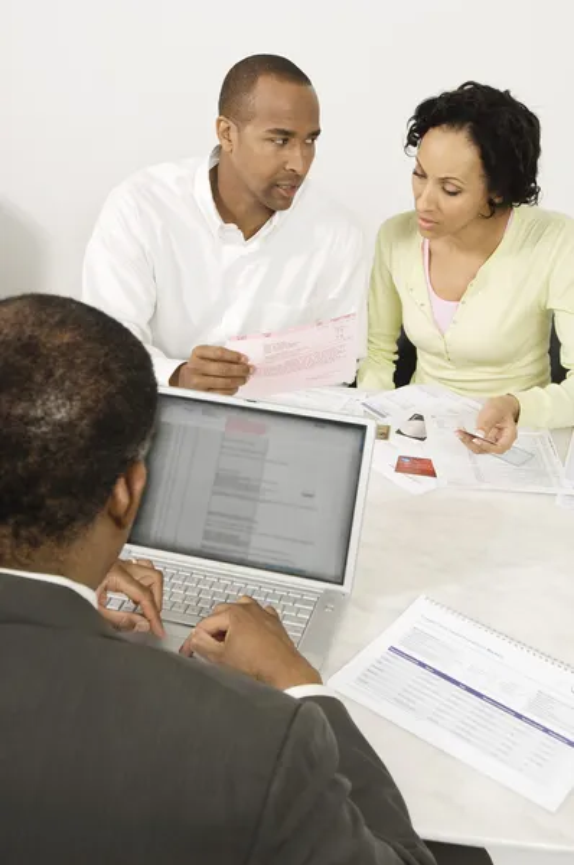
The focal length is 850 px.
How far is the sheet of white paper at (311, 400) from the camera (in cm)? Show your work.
Opposite edges: (268, 397), (364, 411)
Physical span ≈ 19.9 cm
Apparent span = √((364 - 268)² + (411 - 397)²) = 97 px
Depth = focal length · physical span / apparent span = 850 · 19.9 / 97 = 174.4 cm
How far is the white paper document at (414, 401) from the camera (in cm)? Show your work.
Opposite edges: (366, 410), (475, 401)
Physical span ≈ 22.5 cm
Apparent span = √((475 - 366)² + (410 - 401)²) = 109 px
Depth = focal length · physical span / apparent span = 850 · 22.5 / 109 = 175.5 cm
